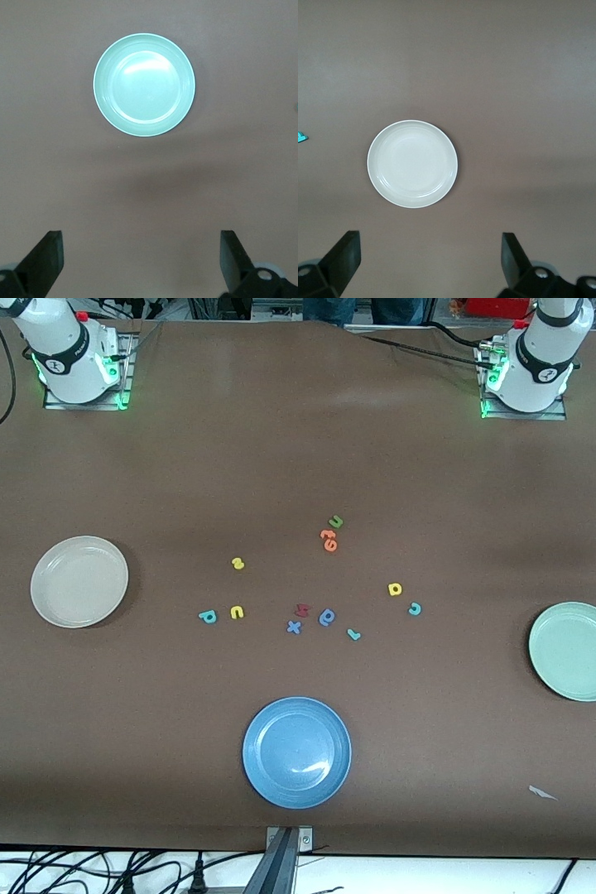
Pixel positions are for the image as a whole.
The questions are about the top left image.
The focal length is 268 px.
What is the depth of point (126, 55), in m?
0.53
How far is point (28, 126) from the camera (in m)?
0.57
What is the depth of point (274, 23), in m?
0.51
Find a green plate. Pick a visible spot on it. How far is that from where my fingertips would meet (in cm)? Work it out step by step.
Where the fingertips would meet: at (142, 236), depth ≈ 16.4 cm
Green plate: at (144, 84), depth ≈ 53.5 cm
Ahead = object depth − fingertip depth = 53.5 − 16.4 = 37.1 cm
Right of the fingertips ≈ -1.9 cm
Down from the fingertips ≈ -16.4 cm
Straight-line distance = √(ahead² + right² + down²) = √(37.1² + (-1.9)² + (-16.4)²) = 40.6 cm
